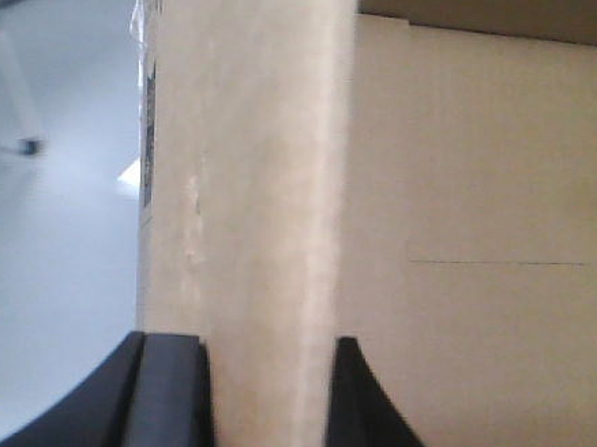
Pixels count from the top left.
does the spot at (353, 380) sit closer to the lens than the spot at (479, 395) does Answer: Yes.
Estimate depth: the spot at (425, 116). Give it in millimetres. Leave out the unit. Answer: 369
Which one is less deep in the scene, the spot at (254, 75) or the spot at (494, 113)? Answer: spot at (254, 75)
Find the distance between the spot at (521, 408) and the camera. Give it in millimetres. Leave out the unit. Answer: 357
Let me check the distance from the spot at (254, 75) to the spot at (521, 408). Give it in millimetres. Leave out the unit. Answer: 305
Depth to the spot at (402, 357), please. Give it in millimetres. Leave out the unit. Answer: 347
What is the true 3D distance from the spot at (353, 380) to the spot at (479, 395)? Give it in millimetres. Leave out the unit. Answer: 270
